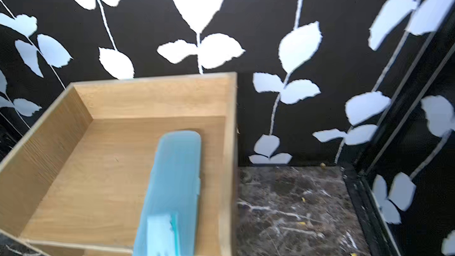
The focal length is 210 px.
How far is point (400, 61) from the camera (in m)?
0.447
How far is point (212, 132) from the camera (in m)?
0.384
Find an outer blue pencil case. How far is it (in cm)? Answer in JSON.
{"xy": [163, 246], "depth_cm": 24.9}
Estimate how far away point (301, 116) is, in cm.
58.6
